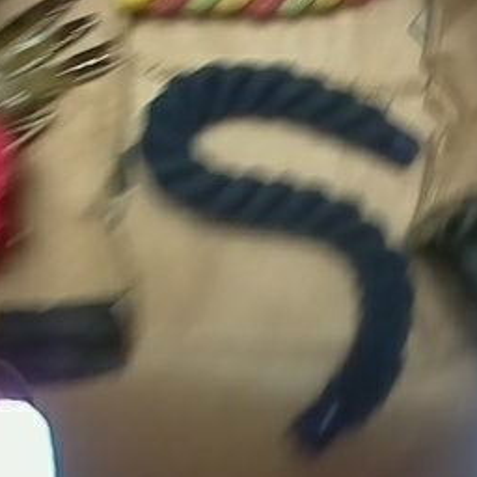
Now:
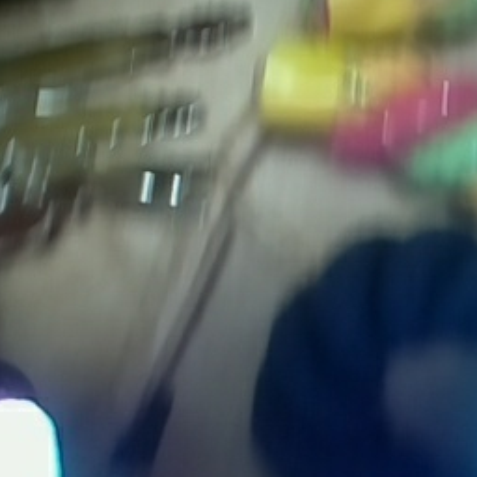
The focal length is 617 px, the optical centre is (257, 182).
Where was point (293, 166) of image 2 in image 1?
[146, 32]
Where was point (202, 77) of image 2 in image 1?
[89, 7]
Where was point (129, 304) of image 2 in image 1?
[96, 122]
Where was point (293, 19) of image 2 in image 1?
out of view
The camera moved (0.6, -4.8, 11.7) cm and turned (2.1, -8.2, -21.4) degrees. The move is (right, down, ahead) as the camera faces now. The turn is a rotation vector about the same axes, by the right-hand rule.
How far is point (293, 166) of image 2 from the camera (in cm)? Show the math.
Match in image 1: (146, 32)
Lens distortion: small
Without the rotation = (146, 32) rotated by (-2.1, 8.2, 21.4) degrees = (291, 43)
Parallax in y = 43 - 166 = -123 px
Pixels from centre = 43 - 182 = -139 px
Depth = (focal length * move down - pixels from centre * move ahead) / parallax = (617 * (-4.8) - (-139) * 11.7) / (-123) = (-2961.6 - (-1626.3)) / (-123) = -1335.3 / (-123) = 10.9 cm
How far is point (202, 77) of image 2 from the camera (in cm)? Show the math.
Match in image 1: (89, 7)
Lens distortion: small
Without the rotation = (89, 7) rotated by (-2.1, 8.2, 21.4) degrees = (248, 2)
Parallax in y = 2 - 77 = -75 px
Pixels from centre = 2 - 182 = -180 px
Depth = (focal length * move down - pixels from centre * move ahead) / parallax = (617 * (-4.8) - (-180) * 11.7) / (-75) = (-2961.6 - (-2106)) / (-75) = -855.6 / (-75) = 11.4 cm
